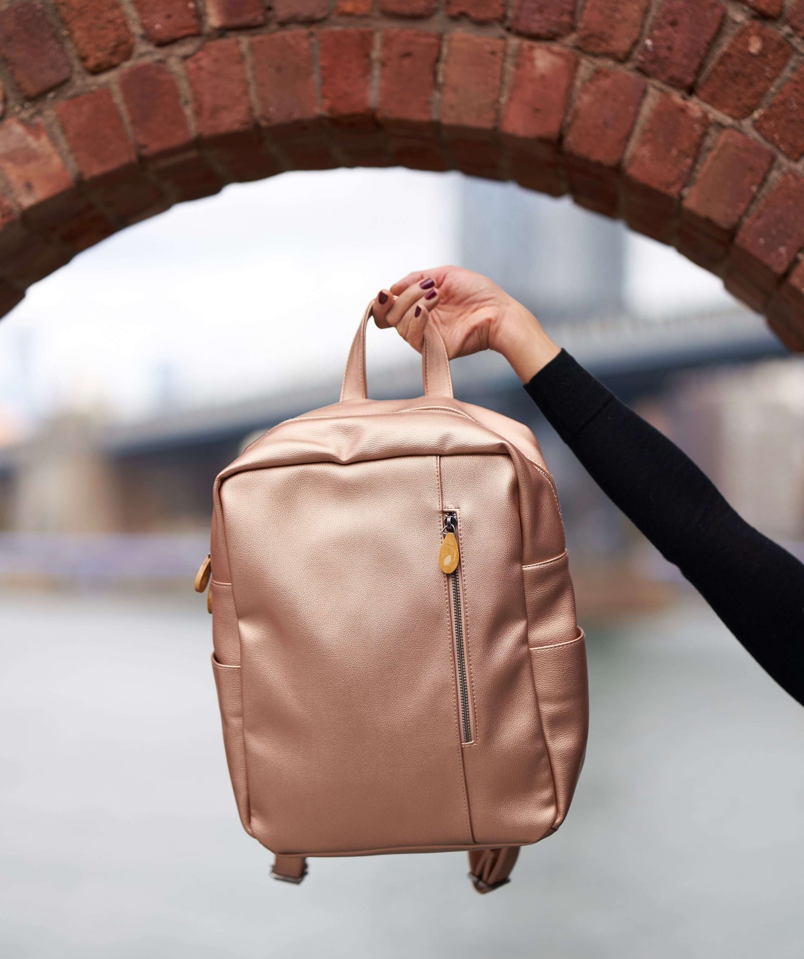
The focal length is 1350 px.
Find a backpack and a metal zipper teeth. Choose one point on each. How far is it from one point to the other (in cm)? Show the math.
Backpack: at (397, 633), depth ≈ 102.3 cm
Metal zipper teeth: at (462, 658), depth ≈ 102.2 cm
Gap in the image plane ≈ 5.2 cm
Depth gap = 102.3 − 102.2 = 0.1 cm
Straight-line distance = √(gap in the image plane² + depth gap²) = √(5.2² + 0.1²) = 5.2 cm
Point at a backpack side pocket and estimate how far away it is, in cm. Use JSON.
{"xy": [563, 712], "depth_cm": 104.6}
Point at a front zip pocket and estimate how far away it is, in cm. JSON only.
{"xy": [457, 618], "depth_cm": 102.5}
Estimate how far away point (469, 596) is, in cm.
102.6
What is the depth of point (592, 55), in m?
1.22
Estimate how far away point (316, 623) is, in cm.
102.8
